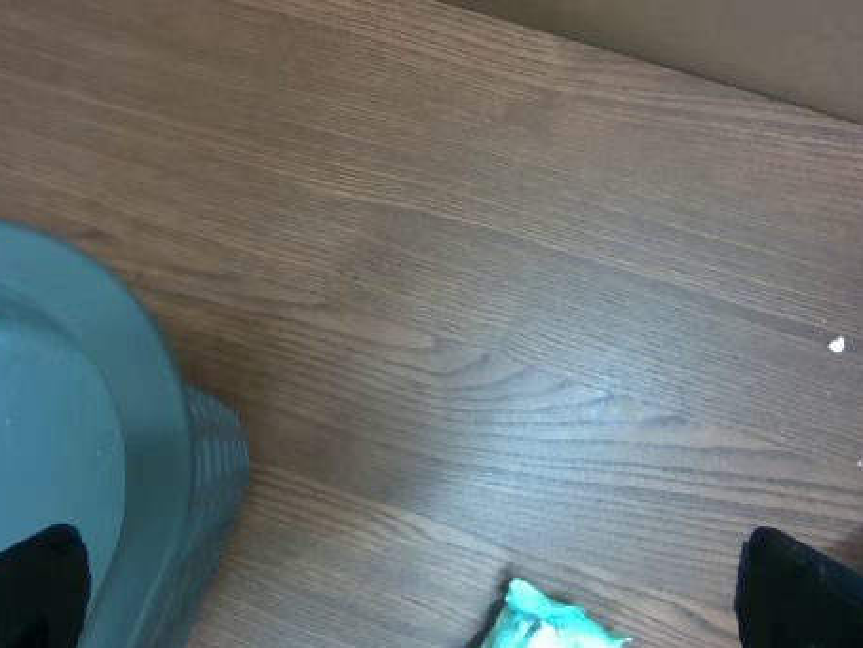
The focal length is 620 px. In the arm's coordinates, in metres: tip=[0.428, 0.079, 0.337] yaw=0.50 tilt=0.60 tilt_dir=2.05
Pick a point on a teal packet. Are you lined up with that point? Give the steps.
Teal packet: at (546, 647)
Going straight down, the gripper lands at: (393, 462)
Error right in the picture: about 0.098 m
Error up in the picture: about -0.111 m
Picture right, in the arm's axes = (cos(yaw), sin(yaw)) = (cos(0.50), sin(0.50)) = (0.878, 0.479)
Picture up, in the arm's axes = (-sin(yaw), cos(yaw)) = (-0.479, 0.878)
Move = error right * picture right + error up * picture up = 0.098 * (0.878, 0.479) + (-0.111) * (-0.479, 0.878) = (0.139, -0.051) m
Target = tip + move = (0.428, 0.079) + (0.139, -0.051) = (0.567, 0.028) m
Length of the move = sqrt(0.139^2 + (-0.051)^2) = 0.148 m
Lined up (within 0.02 m)? 0.148 >= 0.02, so no
